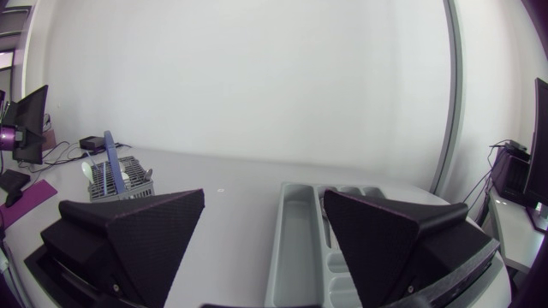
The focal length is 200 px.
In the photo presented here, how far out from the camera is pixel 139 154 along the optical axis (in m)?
0.83

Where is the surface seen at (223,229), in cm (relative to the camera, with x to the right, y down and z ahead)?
(-9.5, 19.2, 40.0)

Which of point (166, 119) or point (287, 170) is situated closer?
point (287, 170)

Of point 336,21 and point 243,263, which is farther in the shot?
point 336,21

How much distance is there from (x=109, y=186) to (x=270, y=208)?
0.39m

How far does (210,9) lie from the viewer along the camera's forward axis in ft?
2.22

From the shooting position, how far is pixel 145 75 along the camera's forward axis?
806mm

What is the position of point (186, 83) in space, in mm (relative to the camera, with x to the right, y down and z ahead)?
(-356, -271, 787)

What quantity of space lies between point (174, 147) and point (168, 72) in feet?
1.21

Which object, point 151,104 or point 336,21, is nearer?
point 336,21

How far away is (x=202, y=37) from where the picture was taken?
0.72m

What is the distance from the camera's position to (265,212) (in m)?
0.47

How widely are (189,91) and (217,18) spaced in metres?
0.35

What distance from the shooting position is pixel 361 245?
71 millimetres

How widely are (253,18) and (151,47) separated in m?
0.53

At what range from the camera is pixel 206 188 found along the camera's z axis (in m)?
0.57

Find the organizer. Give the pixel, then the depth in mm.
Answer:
(300, 239), 373 mm

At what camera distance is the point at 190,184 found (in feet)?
1.95
